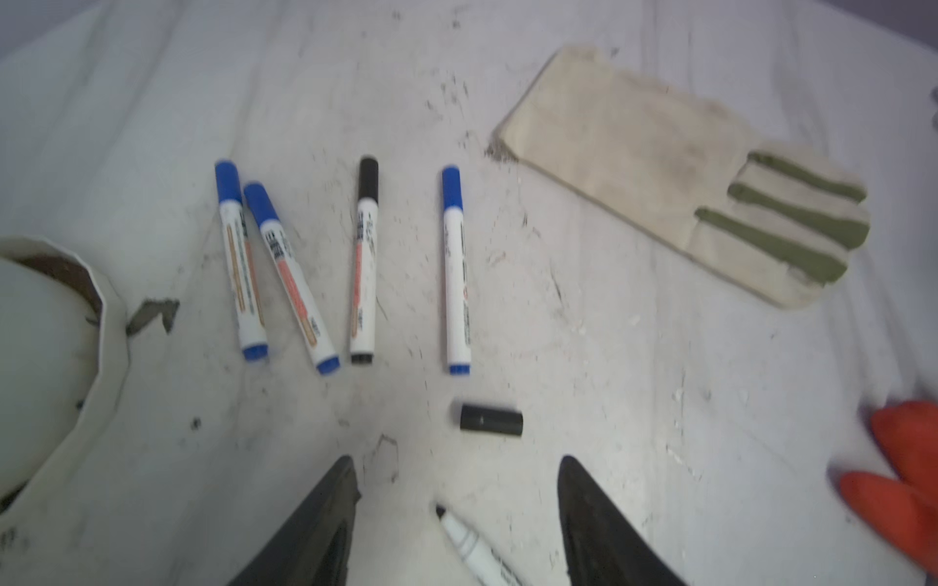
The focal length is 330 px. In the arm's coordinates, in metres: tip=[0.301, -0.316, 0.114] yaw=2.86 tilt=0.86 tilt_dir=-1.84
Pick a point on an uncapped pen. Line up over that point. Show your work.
Uncapped pen: pixel (472, 545)
Where the gripper would land: (459, 459)
Gap right in the image ~ 0.007 m
Gap up in the image ~ -0.038 m
Image right, in the arm's axes = (cos(yaw), sin(yaw)) = (cos(2.86), sin(2.86)) = (-0.961, 0.278)
Image up, in the arm's axes = (-sin(yaw), cos(yaw)) = (-0.278, -0.961)
Move = gap right * image right + gap up * image up = 0.007 * (-0.961, 0.278) + (-0.038) * (-0.278, -0.961) = (0.004, 0.038) m
New position = tip + move = (0.301, -0.316) + (0.004, 0.038) = (0.305, -0.278) m
Length of the move = sqrt(0.004**2 + 0.038**2) = 0.038 m
Lined up already (within 0.02 m)? 0.038 >= 0.02, so no
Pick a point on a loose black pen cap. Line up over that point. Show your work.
Loose black pen cap: pixel (491, 420)
Where the gripper would land: (459, 459)
Gap right in the image ~ 0.018 m
Gap up in the image ~ 0.019 m
Image right, in the arm's axes = (cos(yaw), sin(yaw)) = (cos(2.86), sin(2.86)) = (-0.961, 0.278)
Image up, in the arm's axes = (-sin(yaw), cos(yaw)) = (-0.278, -0.961)
Move = gap right * image right + gap up * image up = 0.018 * (-0.961, 0.278) + 0.019 * (-0.278, -0.961) = (-0.023, -0.013) m
New position = tip + move = (0.301, -0.316) + (-0.023, -0.013) = (0.278, -0.329) m
Length of the move = sqrt((-0.023)**2 + (-0.013)**2) = 0.026 m
Lined up already (within 0.02 m)? 0.026 >= 0.02, so no
